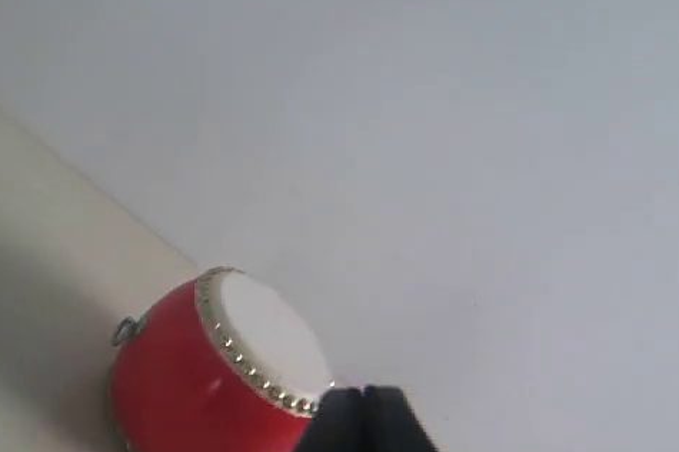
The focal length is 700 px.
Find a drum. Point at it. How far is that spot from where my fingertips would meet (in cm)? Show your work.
Where the fingertips would meet: at (364, 438), depth ~ 12.0 cm
Drum: at (222, 376), depth ~ 41.1 cm
Forward = object depth - fingertip depth = 41.1 - 12.0 = 29.1 cm
Right of the fingertips ~ -7.9 cm
Down from the fingertips ~ 4.1 cm
Distance = sqrt(forward**2 + right**2 + down**2) = sqrt(29.1**2 + (-7.9)**2 + 4.1**2) = 30.4 cm
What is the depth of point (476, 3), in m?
0.614
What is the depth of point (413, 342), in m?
0.771
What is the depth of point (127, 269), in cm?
59.5
